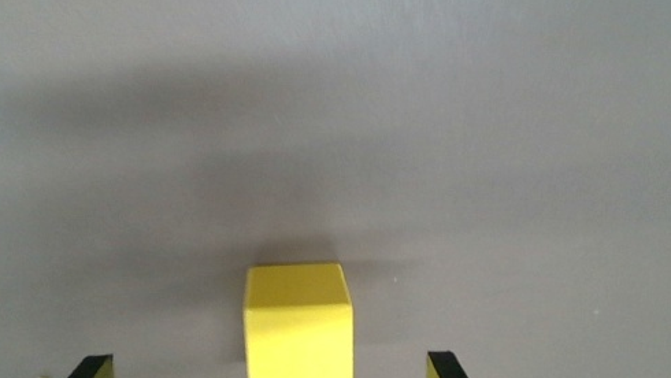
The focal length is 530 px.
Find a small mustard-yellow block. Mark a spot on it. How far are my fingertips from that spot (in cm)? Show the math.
Where the fingertips would meet: pixel (271, 362), depth ~ 16.4 cm
Small mustard-yellow block: pixel (297, 304), depth ~ 24.4 cm
Ahead = object depth - fingertip depth = 24.4 - 16.4 = 8.0 cm
Right of the fingertips ~ 0.7 cm
Down from the fingertips ~ 0.3 cm
Total distance = sqrt(ahead**2 + right**2 + down**2) = sqrt(8.0**2 + 0.7**2 + 0.3**2) = 8.0 cm
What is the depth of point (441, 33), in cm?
25.5
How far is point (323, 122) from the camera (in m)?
0.264
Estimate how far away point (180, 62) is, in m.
0.253
